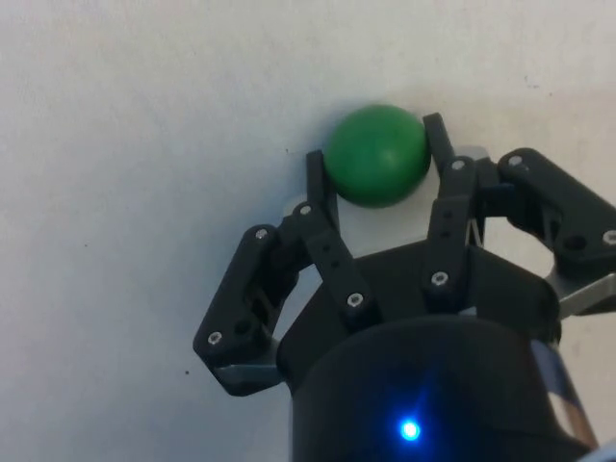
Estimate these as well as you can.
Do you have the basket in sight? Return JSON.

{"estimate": false}

Estimate how far from the lens the ball is. I need it in cm. Return JSON.

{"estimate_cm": 22.5}

What is the depth value of the point at (265, 404), in cm? Return JSON.

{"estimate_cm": 36.5}

